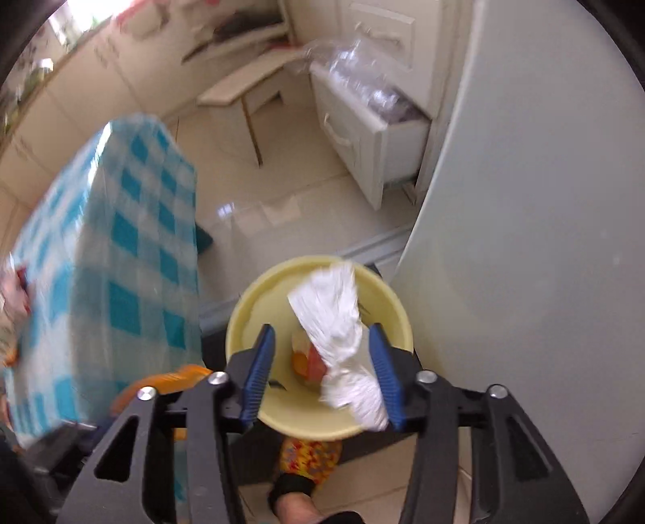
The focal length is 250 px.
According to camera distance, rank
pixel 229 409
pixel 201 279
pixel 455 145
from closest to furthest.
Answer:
pixel 229 409 → pixel 455 145 → pixel 201 279

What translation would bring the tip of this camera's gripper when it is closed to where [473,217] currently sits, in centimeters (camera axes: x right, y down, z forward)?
(9.9, -7.2, 1.2)

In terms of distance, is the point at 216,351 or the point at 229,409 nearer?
the point at 229,409

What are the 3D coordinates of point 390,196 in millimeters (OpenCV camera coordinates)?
(176, -193, 613)

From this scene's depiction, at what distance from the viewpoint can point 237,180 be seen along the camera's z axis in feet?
2.29

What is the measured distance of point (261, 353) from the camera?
0.09 metres

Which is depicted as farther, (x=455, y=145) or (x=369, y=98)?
(x=369, y=98)

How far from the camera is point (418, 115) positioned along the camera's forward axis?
335mm

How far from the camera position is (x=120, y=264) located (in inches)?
8.88

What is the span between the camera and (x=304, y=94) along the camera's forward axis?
0.74m

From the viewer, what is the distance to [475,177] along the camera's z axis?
0.12 m

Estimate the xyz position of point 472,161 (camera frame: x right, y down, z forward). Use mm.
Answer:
(88, -64, 117)

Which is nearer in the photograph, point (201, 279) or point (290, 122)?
point (201, 279)

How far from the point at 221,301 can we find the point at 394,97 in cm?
57.0

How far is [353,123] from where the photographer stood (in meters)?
0.38

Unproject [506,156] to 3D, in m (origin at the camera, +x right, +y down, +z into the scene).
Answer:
(0.093, -0.058, 0.089)

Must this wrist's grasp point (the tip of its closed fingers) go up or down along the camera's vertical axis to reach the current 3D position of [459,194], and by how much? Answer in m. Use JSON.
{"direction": "up", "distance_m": 0.088}

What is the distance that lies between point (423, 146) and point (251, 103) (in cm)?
48.0

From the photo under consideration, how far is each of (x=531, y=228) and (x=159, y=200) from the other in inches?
20.44

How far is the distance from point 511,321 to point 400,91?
15.67 inches

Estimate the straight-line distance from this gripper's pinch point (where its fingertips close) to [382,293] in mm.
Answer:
166

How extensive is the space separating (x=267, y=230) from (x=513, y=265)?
57.3 cm

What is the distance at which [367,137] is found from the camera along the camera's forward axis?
361mm

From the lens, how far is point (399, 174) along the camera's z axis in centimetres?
45.1

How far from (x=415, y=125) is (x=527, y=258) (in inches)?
13.28

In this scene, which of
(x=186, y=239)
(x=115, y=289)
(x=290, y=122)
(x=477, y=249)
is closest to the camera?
(x=477, y=249)

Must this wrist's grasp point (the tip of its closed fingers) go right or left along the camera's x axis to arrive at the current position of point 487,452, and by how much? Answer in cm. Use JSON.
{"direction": "right", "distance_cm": 4.8}
